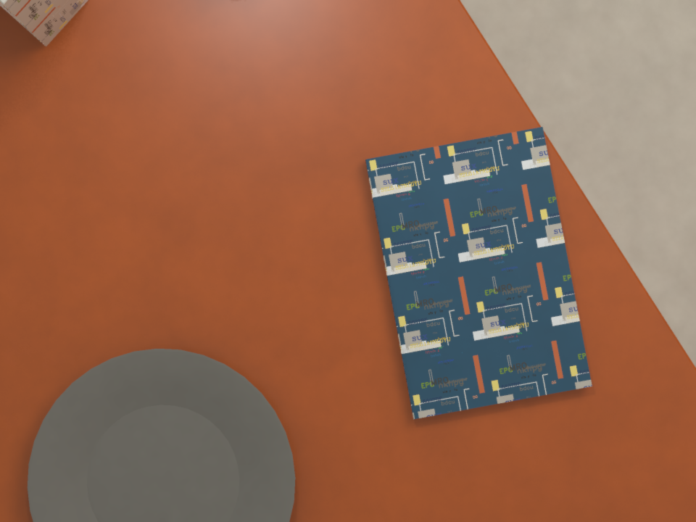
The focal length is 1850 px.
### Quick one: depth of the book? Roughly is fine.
Roughly 5 feet

